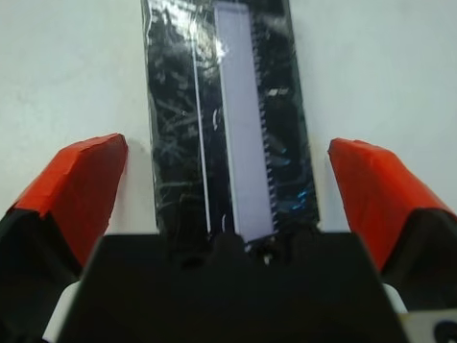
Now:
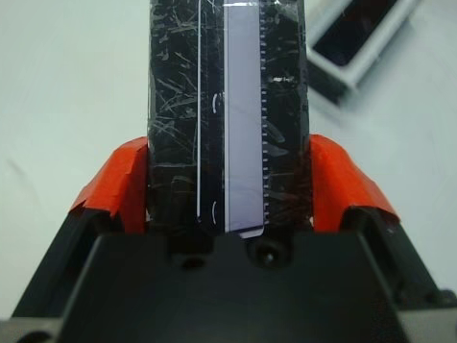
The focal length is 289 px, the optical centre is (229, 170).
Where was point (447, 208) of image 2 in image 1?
[431, 95]
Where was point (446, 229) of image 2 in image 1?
[427, 123]
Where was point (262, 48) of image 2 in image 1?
moved
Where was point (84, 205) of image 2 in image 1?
on the gripper
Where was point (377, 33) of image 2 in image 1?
out of view
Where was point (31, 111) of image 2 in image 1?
out of view
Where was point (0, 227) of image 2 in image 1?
out of view
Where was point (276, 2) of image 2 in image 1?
moved
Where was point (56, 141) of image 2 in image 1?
out of view
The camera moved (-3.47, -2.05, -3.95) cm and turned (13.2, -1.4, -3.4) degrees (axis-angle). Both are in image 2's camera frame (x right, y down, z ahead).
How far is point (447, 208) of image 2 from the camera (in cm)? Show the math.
In image 1: (431, 95)
Lens distortion: small
Corrected for the turn = (431, 95) rotated by (-13.2, 1.4, 3.4) degrees = (438, 175)
Disparity in y = 175 − 208 = -33 px
Pixels from centre = 175 − 170 = 5 px
Depth = (focal length × move down − pixels from centre × move ahead) / disparity = (289 × (-2.05) − 5 × (-3.95)) / (-33) = (-592.45 − (-19.75)) / (-33) = -572.7 / (-33) = 17.4 cm
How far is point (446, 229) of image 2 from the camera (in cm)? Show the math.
In image 1: (427, 123)
Lens distortion: small
Corrected for the turn = (427, 123) rotated by (-13.2, 1.4, 3.4) degrees = (437, 202)
Disparity in y = 202 − 229 = -27 px
Pixels from centre = 202 − 170 = 32 px
Depth = (focal length × move down − pixels from centre × move ahead) / disparity = (289 × (-2.05) − 32 × (-3.95)) / (-27) = (-592.45 − (-126.4)) / (-27) = -466.05 / (-27) = 17.3 cm
